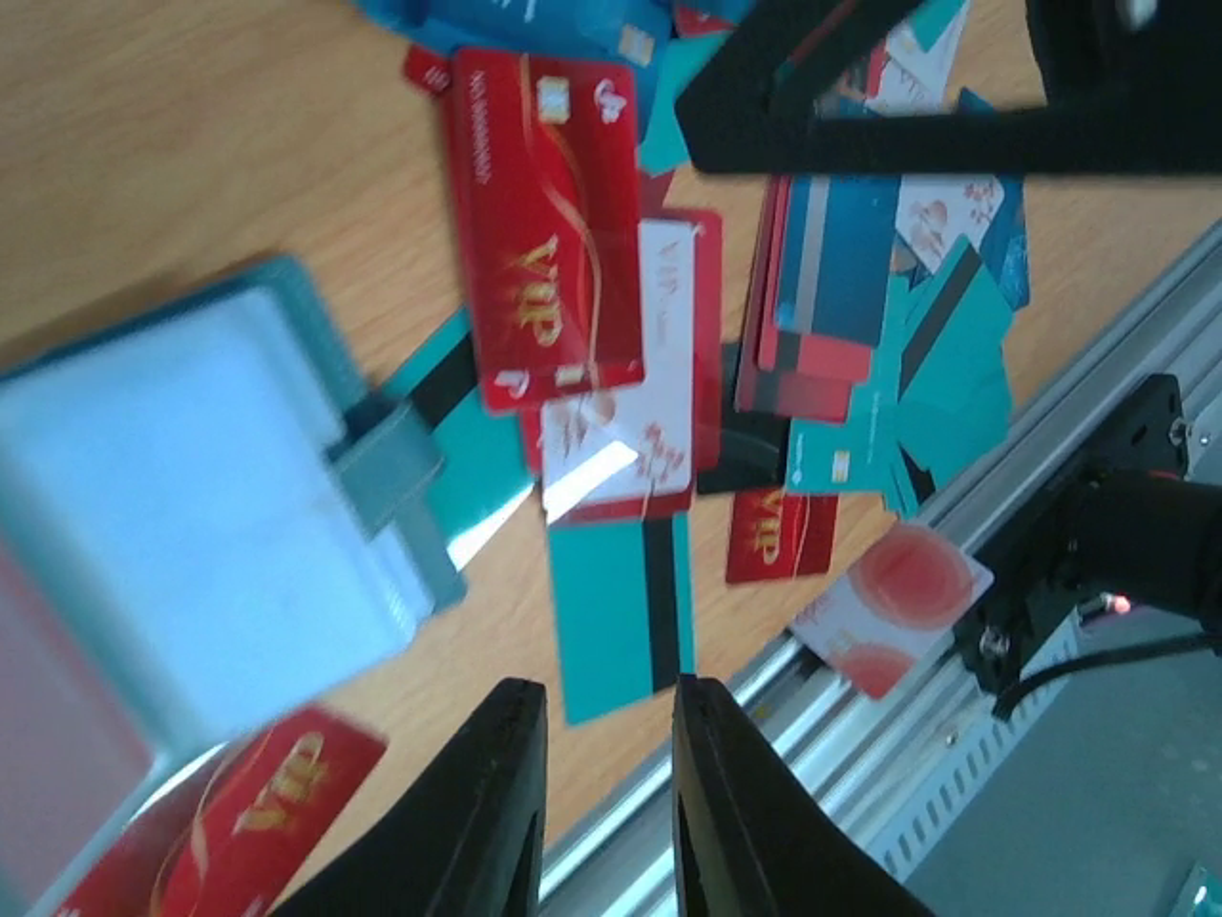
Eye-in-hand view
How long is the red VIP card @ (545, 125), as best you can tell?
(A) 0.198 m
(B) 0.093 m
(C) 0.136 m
B
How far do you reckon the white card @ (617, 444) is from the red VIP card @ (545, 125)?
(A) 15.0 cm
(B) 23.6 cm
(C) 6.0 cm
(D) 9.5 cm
D
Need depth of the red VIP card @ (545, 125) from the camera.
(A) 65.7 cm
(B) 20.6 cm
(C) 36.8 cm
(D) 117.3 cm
B
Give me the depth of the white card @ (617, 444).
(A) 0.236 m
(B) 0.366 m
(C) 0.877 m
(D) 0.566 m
A
